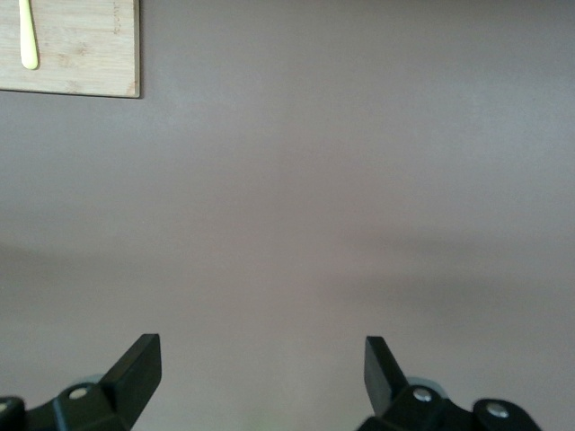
1. Camera distance of pixel x=13, y=276? Report lengths in cm. Leave out the unit.
61.3
2. So how far away from us is pixel x=131, y=60 in this picture? Report lengths in cm. Leave out the unit.
52.7
3. Need depth of pixel x=234, y=323 from the camera. Report lengths in cm. Leave out the unit.
61.5
4. Now find how far pixel x=226, y=387 is from pixel x=13, y=276. Report lengths in cm. Leave out the unit.
43.1
5. What's the distance from my viewpoint to pixel x=528, y=110? Report lengths in cm. Leave out the unit.
53.0
6. How far is pixel x=192, y=402 from where the picture was taken? Report lengths in cm. Leave out the unit.
64.9
7. Say the depth of pixel x=376, y=60. Report lengths in cm. Leave out the unit.
52.4
8. What's the length of the vector from pixel x=528, y=110 to pixel x=234, y=323? Report lengths in cm. Leave out the unit.
59.1
